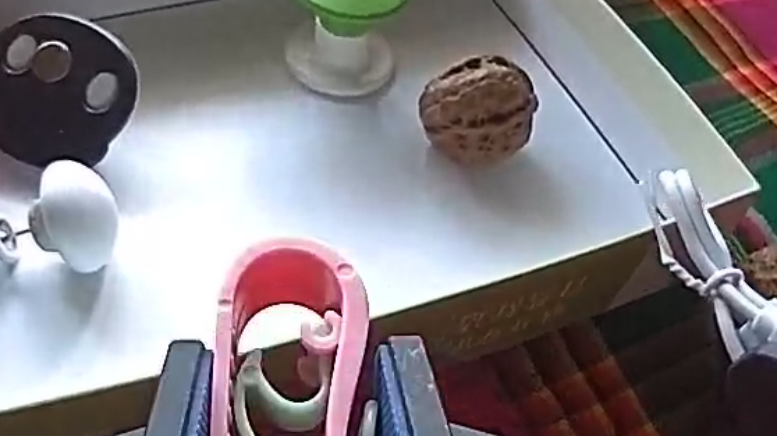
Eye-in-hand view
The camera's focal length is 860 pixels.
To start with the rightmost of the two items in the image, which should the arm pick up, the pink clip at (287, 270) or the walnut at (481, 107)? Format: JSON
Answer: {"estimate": "the walnut"}
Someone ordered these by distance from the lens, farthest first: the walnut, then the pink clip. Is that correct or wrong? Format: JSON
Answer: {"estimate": "correct"}
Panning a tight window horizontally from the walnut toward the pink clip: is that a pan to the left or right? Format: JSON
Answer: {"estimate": "left"}
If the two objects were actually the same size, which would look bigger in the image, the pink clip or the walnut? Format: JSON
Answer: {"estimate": "the pink clip"}
